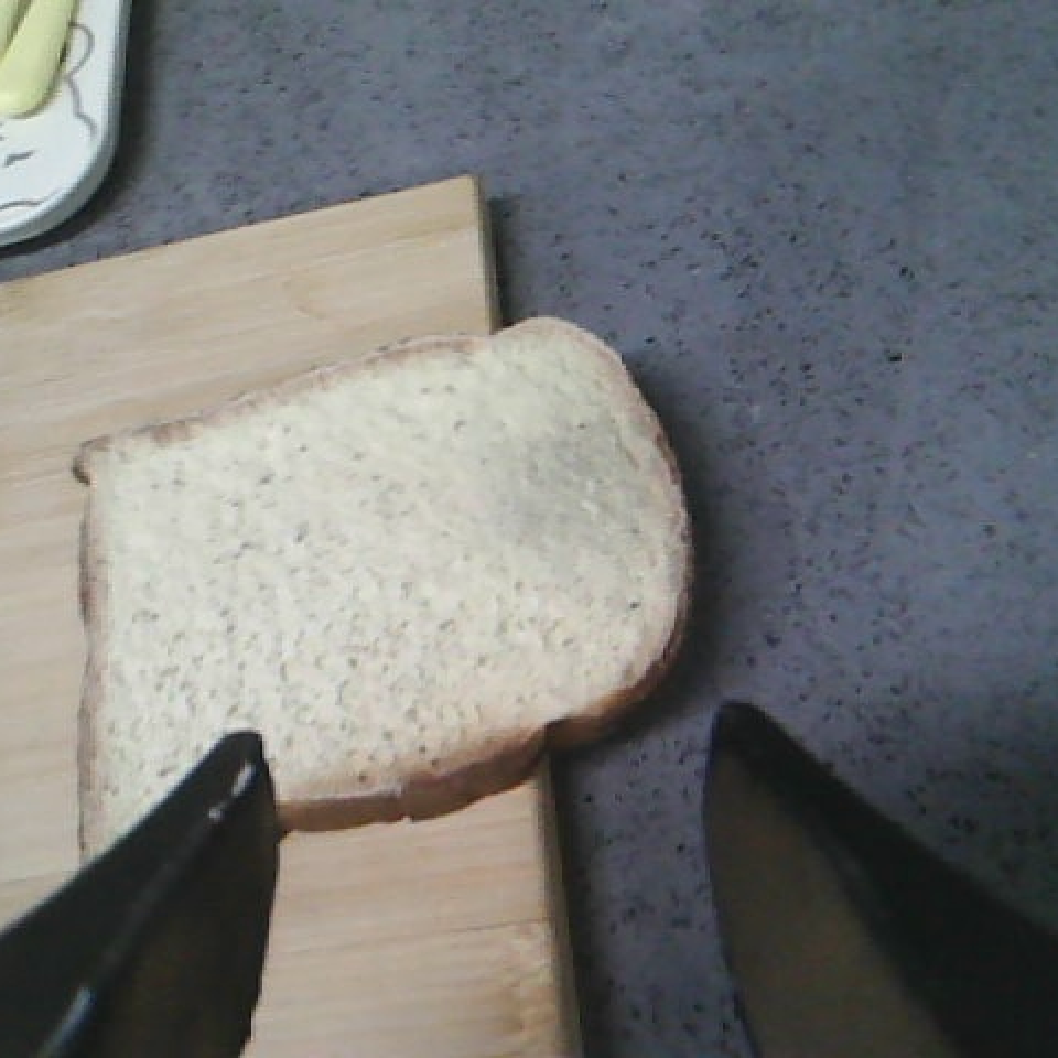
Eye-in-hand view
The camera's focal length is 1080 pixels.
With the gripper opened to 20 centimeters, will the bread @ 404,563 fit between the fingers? Yes.
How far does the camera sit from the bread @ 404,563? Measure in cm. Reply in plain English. In this image, the depth of the bread @ 404,563 is roughly 23.6 centimeters.
